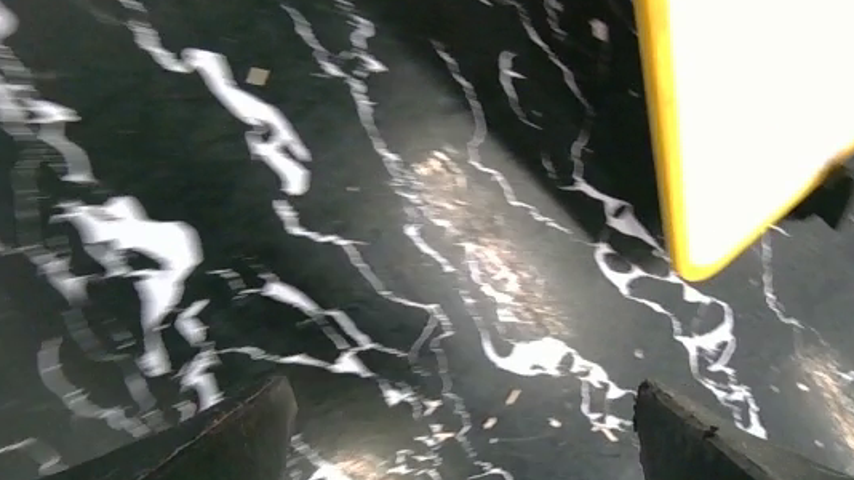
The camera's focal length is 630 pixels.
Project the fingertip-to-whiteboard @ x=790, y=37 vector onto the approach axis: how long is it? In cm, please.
8.8 centimeters.
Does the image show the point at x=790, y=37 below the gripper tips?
No.
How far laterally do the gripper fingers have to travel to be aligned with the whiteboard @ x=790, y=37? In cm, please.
Right 9.1 centimeters.
